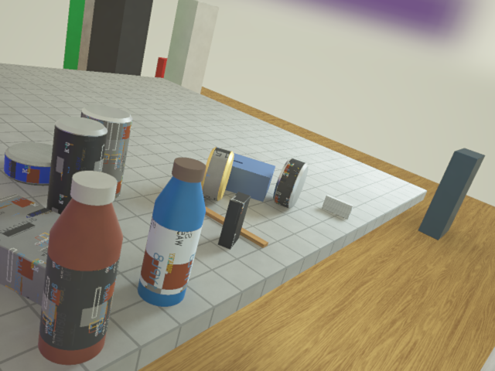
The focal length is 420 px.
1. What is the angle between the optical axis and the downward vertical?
Approx. 70°
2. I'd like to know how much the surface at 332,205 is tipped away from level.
Approx. 90°
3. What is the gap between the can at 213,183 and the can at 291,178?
Approx. 81 millimeters
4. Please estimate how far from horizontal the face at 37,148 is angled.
Approx. 0°
